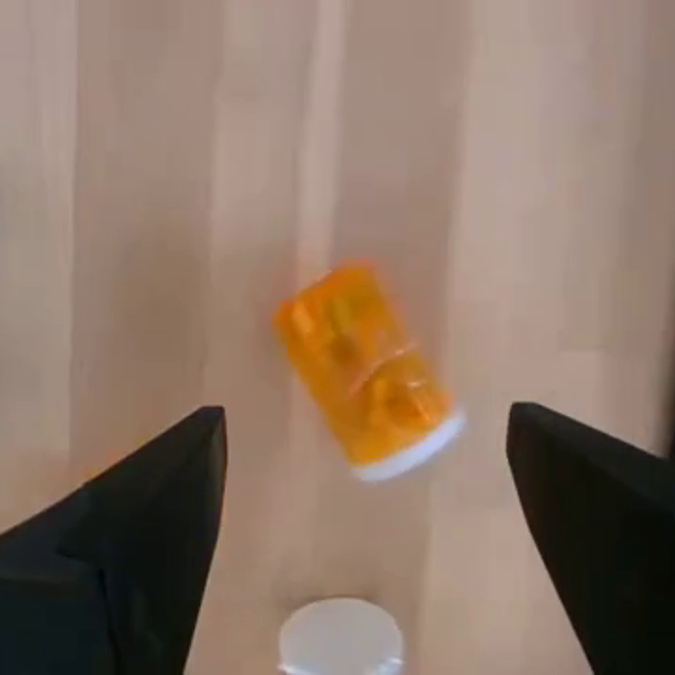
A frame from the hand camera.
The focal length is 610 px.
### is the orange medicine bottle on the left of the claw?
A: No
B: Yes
A

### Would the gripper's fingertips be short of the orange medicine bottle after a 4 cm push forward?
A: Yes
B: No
A

